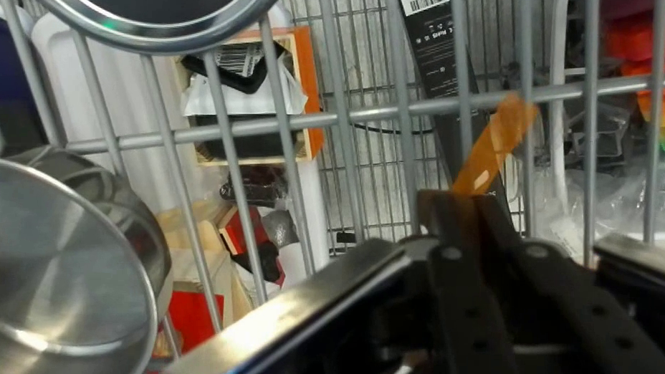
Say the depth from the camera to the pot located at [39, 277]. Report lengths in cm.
Maybe 21.2 centimeters.
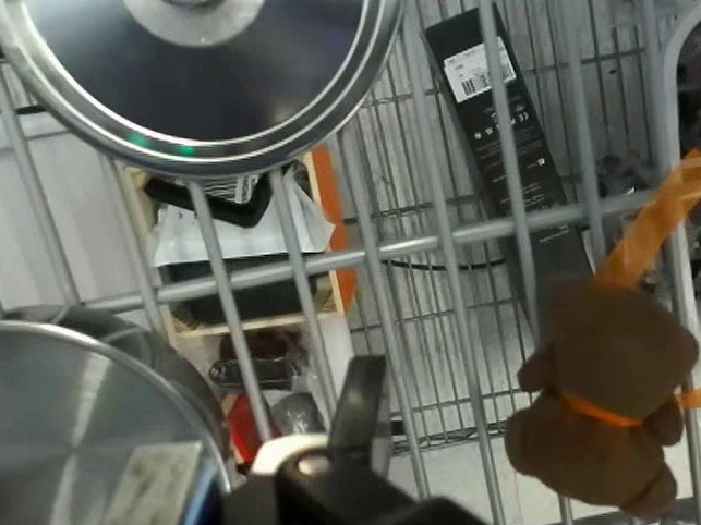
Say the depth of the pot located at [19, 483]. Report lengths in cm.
Maybe 23.8 centimeters.
